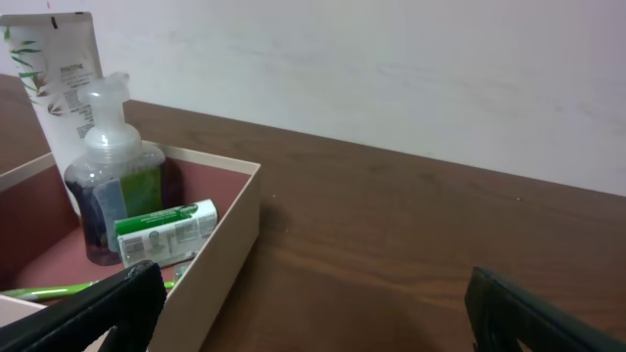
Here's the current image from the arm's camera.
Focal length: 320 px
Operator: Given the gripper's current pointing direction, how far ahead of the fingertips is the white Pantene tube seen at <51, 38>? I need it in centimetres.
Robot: 19.1 centimetres.
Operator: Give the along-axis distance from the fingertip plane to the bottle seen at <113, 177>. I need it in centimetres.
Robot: 16.2 centimetres.
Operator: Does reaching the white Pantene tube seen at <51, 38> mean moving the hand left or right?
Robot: Left.
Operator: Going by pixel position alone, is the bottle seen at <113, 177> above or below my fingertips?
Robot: Above.
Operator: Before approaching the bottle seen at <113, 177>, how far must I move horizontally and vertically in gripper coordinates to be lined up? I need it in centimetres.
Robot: 16.2 centimetres to the left and 3.9 centimetres down.
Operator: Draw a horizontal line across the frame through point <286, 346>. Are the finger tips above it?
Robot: Yes.
